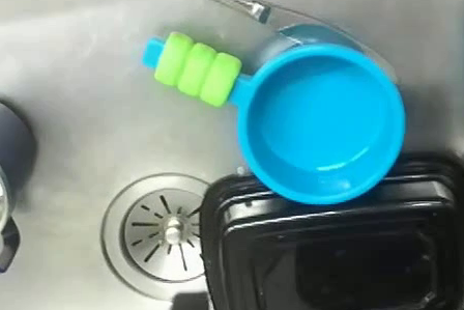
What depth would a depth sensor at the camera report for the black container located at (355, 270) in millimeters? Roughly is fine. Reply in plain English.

Somewhere near 583 millimetres.

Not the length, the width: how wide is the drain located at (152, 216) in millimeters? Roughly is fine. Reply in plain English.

Probably around 78 millimetres.

